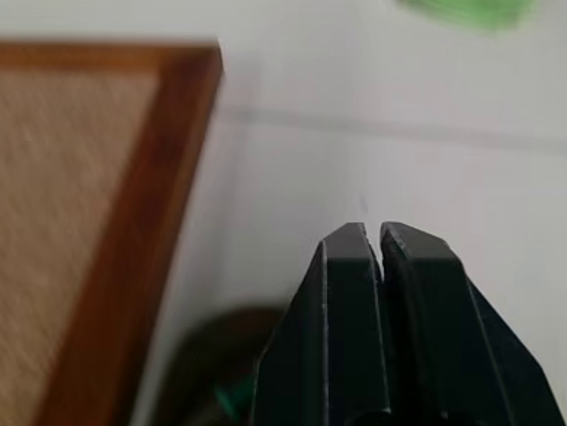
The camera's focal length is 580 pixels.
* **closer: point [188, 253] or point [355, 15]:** point [188, 253]
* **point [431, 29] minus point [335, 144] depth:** 1.7 inches
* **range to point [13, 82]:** 8.6 inches
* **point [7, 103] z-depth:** 8.3 inches
